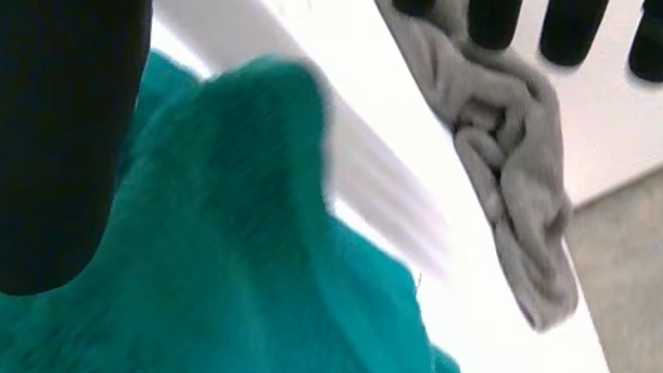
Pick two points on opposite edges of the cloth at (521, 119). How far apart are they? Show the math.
Actual size: about 9.3 cm
Endpoints: (457, 150), (557, 103)
Size in pixels = sqrt((557 - 457)^2 + (150 - 103)^2) = 110 px
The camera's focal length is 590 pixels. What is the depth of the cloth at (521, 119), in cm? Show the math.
Depth = focal length * actual size / size in pixels = 590 * 9.3 / 110 = 49.9 cm
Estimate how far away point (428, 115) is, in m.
0.50
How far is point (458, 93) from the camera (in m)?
0.49
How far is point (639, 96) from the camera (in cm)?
75.5
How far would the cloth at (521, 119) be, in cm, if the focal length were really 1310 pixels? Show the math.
Depth = focal length * actual size / size in pixels = 1310 * 9.3 / 110 = 110.8 cm
